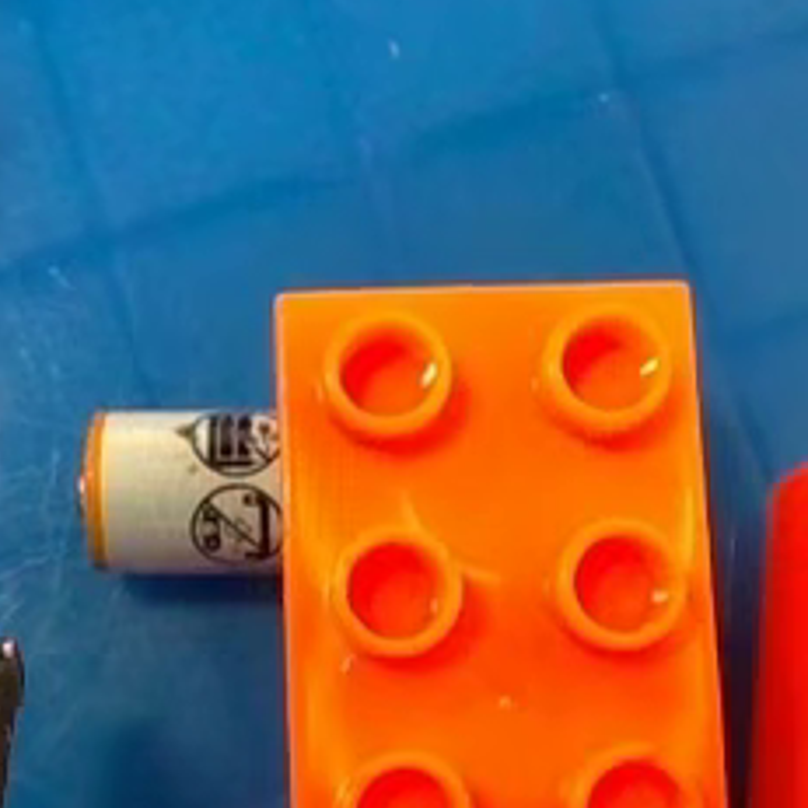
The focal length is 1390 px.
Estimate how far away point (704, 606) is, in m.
0.096
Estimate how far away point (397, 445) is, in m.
0.097
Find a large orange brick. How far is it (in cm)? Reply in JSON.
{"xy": [487, 711], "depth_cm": 9.4}
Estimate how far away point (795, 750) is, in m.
0.106
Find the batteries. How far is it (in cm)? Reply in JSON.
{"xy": [180, 491], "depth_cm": 11.3}
